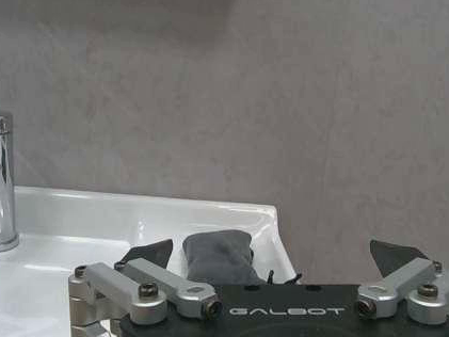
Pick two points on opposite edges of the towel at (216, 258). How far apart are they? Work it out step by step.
Physical size ≈ 9.0 cm
Edges: (185, 259), (253, 257)
Size in pixels = √((253 − 185)² + (259 − 257)²) = 68 px
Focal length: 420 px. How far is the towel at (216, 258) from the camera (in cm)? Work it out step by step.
Depth = focal length × physical size / size in pixels = 420 × 9.0 / 68 = 55.6 cm
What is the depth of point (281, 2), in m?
0.639
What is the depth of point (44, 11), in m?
0.599
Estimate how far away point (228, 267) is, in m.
0.519
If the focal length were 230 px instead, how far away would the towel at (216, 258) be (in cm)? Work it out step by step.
Depth = focal length × physical size / size in pixels = 230 × 9.0 / 68 = 30.4 cm
